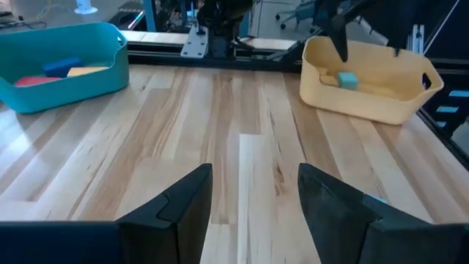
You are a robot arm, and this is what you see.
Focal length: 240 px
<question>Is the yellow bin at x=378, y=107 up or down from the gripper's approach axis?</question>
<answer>down</answer>
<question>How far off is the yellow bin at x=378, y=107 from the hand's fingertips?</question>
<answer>about 34.4 cm</answer>
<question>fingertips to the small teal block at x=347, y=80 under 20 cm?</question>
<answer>no</answer>
